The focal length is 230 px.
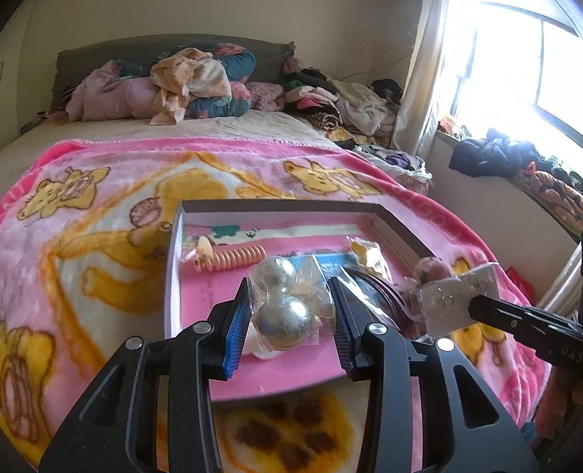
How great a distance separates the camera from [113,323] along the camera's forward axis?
0.15 metres

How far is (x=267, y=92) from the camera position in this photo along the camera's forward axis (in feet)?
4.54

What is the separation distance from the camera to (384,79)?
64.32 inches

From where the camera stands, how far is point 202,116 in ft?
3.02

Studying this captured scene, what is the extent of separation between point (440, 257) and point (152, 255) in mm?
419

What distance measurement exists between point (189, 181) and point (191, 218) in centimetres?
14.2

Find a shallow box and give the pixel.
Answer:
(175,253)

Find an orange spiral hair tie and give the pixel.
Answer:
(236, 258)

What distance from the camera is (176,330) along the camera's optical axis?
151mm

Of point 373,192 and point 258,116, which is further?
point 258,116

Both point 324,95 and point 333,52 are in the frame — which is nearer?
point 324,95

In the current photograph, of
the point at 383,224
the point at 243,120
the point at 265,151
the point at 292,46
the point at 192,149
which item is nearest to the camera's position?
the point at 383,224

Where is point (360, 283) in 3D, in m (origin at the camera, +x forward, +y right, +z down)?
(0.230, 0.071, 0.049)

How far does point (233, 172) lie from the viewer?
437 millimetres

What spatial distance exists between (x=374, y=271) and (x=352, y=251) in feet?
0.17

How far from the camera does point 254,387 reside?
14.1cm

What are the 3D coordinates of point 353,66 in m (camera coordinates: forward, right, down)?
(1.857, 0.648, -1.738)

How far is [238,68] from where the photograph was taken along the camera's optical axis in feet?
3.29

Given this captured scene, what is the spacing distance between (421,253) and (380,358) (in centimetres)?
26.6
